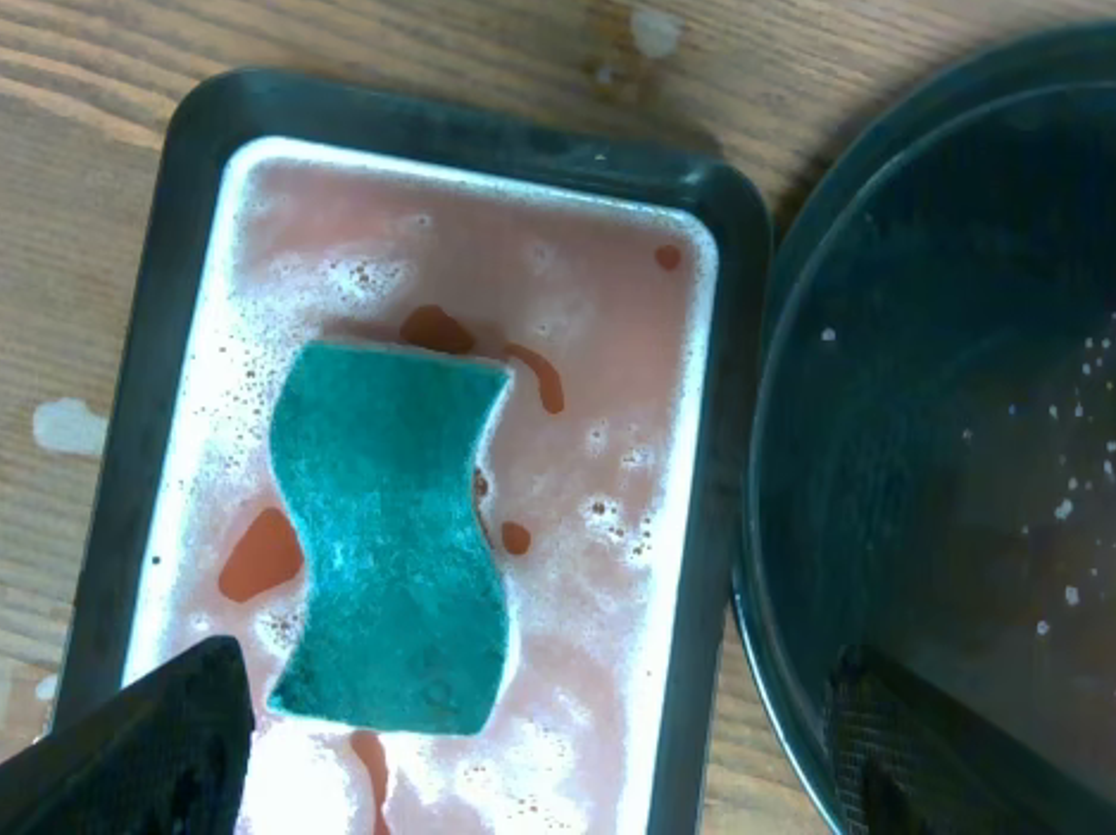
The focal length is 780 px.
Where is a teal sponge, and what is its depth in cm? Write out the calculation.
Position in the image: (389, 538)
Edges: (389, 350), (389, 731)
Size in the image = 731 - 350 = 381 px
Actual size ~ 11.4 cm
Distance from the camera = focal length * actual size / size in the image = 780 * 11.4 / 381 = 23.3 cm
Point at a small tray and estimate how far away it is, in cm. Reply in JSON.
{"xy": [182, 331], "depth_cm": 24.9}
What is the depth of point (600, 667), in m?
0.260
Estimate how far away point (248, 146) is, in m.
0.255
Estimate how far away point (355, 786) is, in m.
0.248
